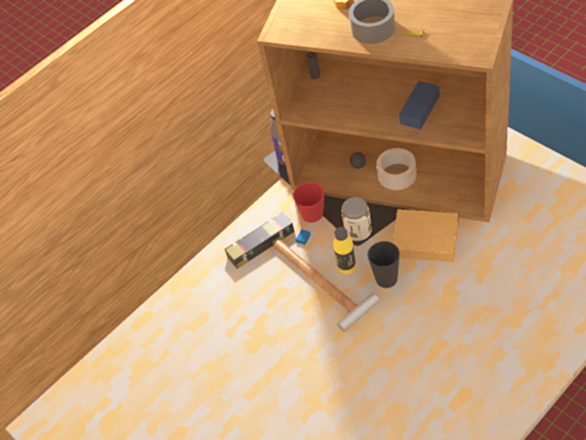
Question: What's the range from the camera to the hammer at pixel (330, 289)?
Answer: 2.27 m

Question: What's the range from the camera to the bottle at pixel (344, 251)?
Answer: 2.25 m

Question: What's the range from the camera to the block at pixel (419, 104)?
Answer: 2.21 m

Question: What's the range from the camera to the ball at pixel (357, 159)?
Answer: 2.46 m

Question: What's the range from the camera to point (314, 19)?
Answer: 2.12 m

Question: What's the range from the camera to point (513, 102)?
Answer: 2.64 m

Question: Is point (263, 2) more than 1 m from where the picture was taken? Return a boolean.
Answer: true

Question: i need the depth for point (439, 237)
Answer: 2.30 m

